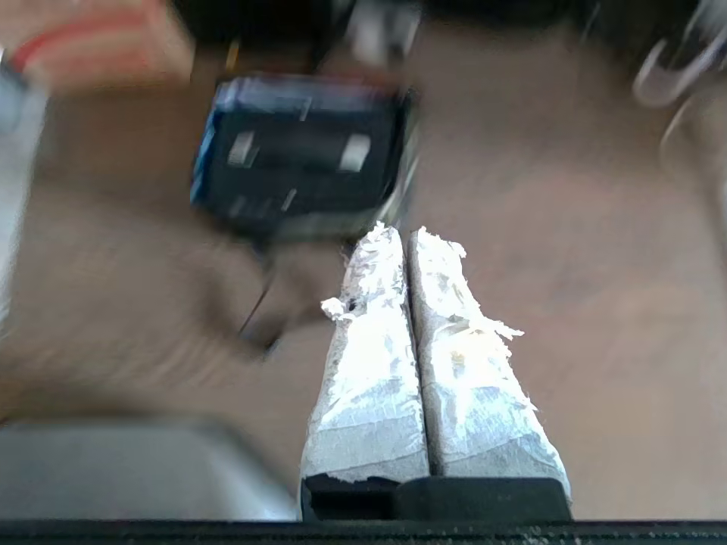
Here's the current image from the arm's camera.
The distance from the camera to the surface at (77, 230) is 0.881 m.
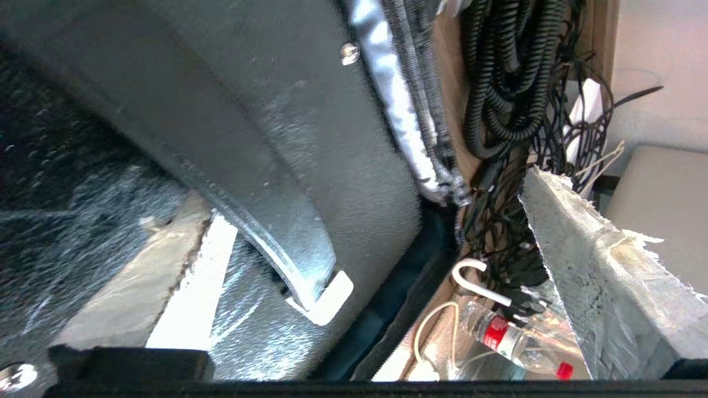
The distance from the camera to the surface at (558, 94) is 0.600 m.
